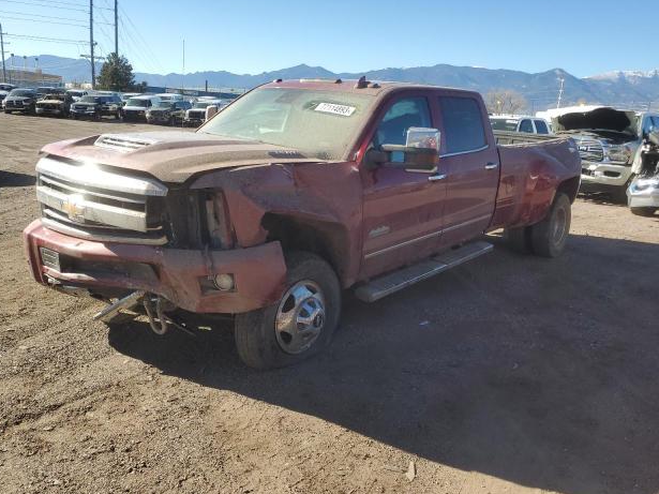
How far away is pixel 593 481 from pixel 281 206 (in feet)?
7.36

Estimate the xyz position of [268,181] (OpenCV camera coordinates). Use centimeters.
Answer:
(-36, -38, 333)

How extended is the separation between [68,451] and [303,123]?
2.76 meters

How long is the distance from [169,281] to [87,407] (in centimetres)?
90

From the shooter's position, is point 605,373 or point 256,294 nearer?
point 256,294

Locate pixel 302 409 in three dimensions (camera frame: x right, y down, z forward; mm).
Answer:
(-160, 973, 3371)

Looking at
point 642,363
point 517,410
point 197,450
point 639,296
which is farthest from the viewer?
point 639,296

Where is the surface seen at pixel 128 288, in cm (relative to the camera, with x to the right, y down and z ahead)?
(-117, 24, 329)

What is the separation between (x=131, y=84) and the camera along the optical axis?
62.1 metres

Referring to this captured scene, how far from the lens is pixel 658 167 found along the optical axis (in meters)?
10.4

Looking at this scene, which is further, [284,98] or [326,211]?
[284,98]

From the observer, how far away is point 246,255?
10.6ft

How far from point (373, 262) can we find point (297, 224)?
800 millimetres

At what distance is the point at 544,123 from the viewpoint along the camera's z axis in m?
15.7

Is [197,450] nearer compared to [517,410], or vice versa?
[197,450]

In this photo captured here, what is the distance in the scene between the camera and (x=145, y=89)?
66.9 meters

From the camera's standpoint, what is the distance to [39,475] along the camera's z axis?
2692 mm

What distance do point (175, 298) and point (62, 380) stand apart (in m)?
1.00

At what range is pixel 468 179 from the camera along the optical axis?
5180mm

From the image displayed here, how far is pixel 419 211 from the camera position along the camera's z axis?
4.62 metres

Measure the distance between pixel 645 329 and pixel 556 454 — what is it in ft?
8.05

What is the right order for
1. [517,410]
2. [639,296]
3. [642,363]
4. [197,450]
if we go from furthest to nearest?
[639,296] → [642,363] → [517,410] → [197,450]

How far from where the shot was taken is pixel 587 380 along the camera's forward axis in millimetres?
3938
